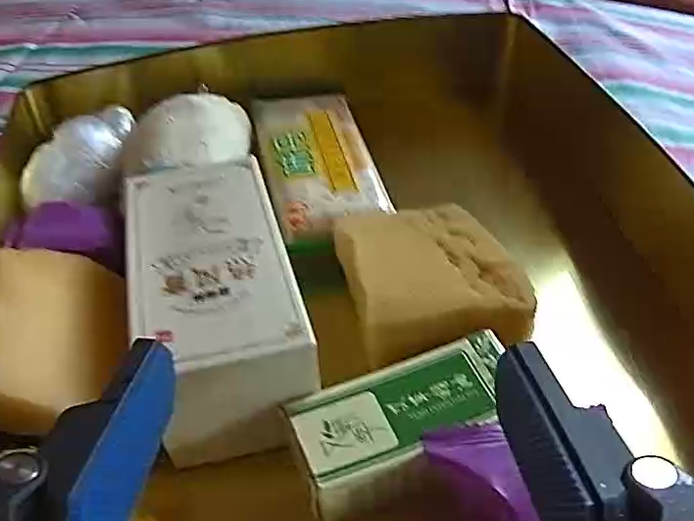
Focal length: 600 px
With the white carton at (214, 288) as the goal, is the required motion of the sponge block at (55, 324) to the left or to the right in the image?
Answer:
right
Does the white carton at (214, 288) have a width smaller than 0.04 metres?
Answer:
no
